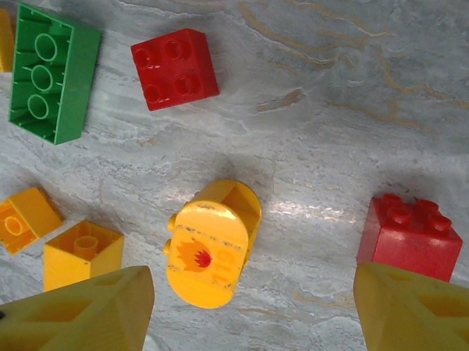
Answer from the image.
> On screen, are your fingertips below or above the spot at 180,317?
Above
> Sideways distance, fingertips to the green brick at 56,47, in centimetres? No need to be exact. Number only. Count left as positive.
10
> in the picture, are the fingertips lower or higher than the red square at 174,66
Lower
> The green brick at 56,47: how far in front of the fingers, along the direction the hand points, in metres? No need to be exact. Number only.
0.09
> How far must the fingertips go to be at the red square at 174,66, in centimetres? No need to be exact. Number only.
10
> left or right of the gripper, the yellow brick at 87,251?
left
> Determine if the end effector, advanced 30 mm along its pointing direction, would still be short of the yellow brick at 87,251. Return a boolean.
True
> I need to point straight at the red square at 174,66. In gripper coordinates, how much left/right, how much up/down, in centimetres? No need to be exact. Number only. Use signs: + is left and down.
(4, -5)
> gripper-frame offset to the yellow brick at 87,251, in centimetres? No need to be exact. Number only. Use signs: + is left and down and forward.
(10, 5, 7)
